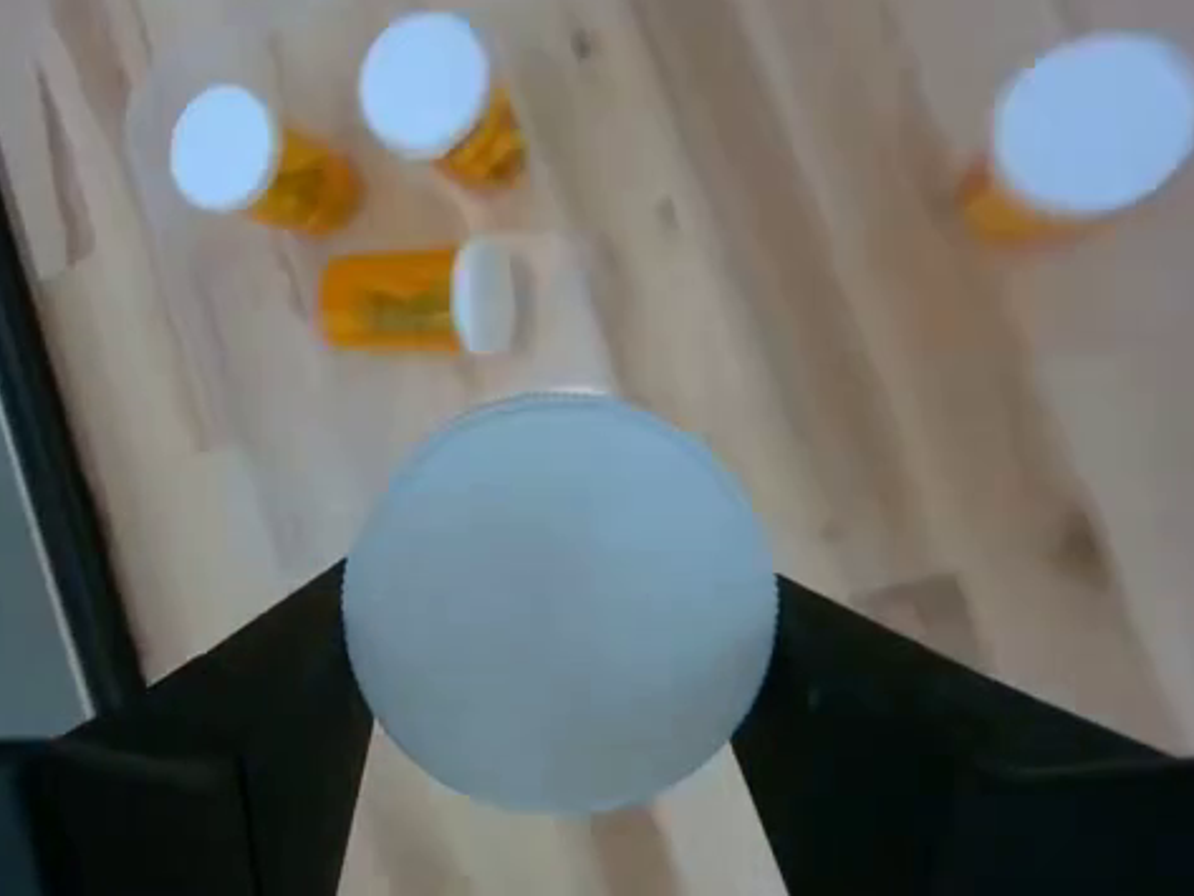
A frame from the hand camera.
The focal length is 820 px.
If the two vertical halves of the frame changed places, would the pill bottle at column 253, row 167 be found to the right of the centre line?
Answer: yes
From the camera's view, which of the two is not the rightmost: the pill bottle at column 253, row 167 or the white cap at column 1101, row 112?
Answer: the pill bottle
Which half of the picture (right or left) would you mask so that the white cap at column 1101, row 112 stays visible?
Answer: left
